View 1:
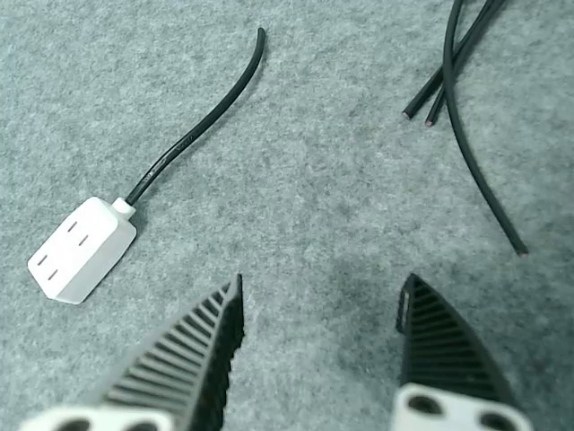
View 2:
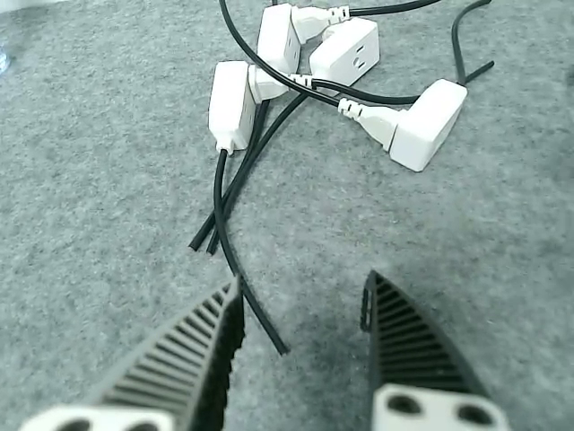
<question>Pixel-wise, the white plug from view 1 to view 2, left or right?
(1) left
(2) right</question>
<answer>2</answer>
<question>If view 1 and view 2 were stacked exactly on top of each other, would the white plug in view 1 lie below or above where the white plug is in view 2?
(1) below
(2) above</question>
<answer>1</answer>
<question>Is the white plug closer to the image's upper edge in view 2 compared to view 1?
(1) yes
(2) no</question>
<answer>1</answer>
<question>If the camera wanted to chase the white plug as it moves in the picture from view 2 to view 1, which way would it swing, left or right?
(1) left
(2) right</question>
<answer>1</answer>
